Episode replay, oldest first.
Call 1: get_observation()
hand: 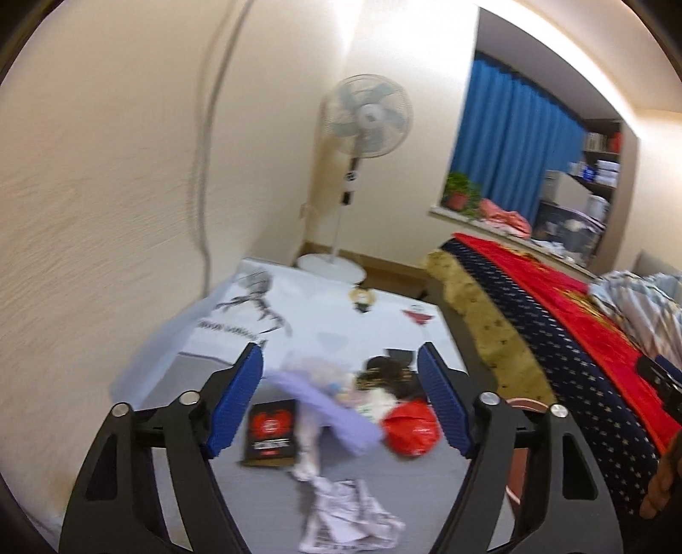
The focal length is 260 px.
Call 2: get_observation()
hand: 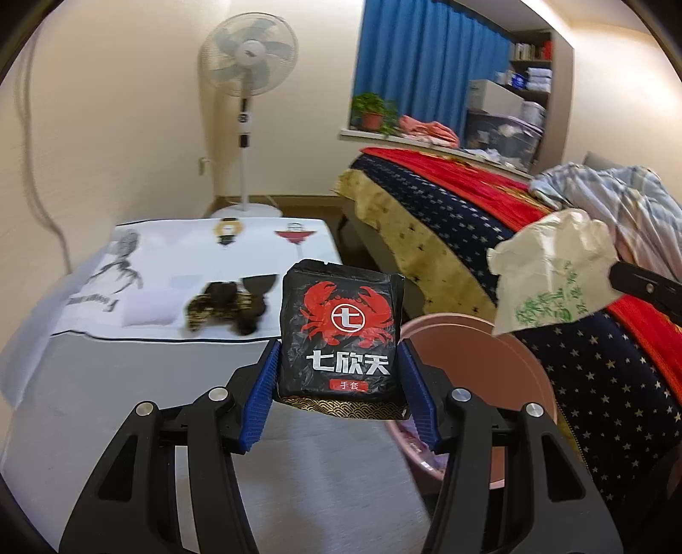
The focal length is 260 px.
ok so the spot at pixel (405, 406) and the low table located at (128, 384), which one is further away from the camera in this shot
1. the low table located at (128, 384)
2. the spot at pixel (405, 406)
1. the low table located at (128, 384)
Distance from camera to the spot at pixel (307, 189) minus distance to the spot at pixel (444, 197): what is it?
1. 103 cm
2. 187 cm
1. 103 cm
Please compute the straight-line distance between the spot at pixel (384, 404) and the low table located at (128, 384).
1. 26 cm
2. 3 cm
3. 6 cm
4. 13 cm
1. 26 cm
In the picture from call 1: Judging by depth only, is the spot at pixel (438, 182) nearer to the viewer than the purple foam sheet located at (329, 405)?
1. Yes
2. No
2. No
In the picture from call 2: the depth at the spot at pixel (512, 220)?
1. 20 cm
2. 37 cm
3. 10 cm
2. 37 cm
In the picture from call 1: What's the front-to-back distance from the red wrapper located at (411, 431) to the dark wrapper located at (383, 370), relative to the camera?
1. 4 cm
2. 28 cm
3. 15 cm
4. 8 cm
4. 8 cm
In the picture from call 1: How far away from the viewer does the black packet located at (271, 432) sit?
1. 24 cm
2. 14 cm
1. 24 cm
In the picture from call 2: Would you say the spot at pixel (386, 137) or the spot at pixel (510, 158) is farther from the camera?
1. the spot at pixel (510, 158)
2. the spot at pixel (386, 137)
1. the spot at pixel (510, 158)
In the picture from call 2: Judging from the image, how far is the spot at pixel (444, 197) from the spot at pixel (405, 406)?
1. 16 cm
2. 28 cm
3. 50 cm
3. 50 cm
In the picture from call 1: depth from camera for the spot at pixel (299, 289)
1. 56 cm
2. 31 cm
1. 56 cm
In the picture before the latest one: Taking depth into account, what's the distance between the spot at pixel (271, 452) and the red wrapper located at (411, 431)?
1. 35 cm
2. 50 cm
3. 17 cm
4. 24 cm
3. 17 cm
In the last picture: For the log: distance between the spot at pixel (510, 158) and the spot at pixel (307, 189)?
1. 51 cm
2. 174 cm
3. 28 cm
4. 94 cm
2. 174 cm
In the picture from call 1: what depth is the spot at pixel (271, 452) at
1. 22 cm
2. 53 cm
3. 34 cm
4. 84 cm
1. 22 cm
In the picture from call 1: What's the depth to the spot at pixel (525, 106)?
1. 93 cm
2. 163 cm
2. 163 cm
